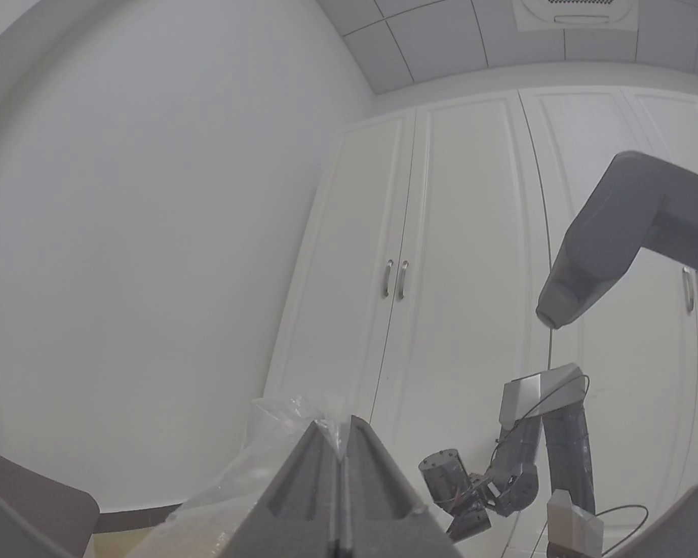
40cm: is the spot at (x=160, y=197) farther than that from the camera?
yes
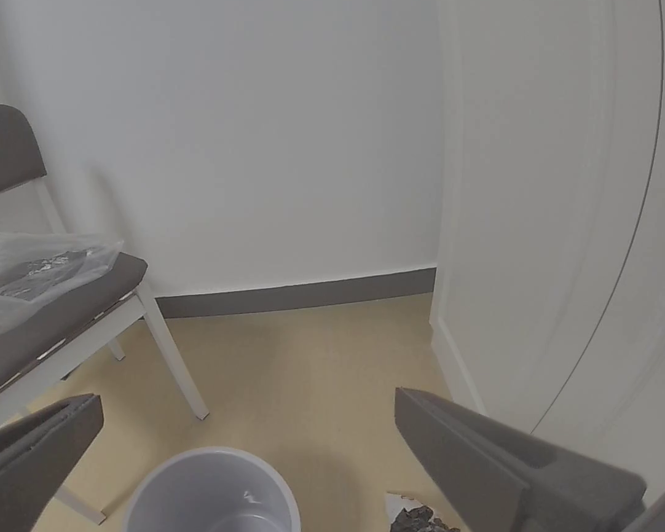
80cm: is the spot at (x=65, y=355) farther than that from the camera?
no
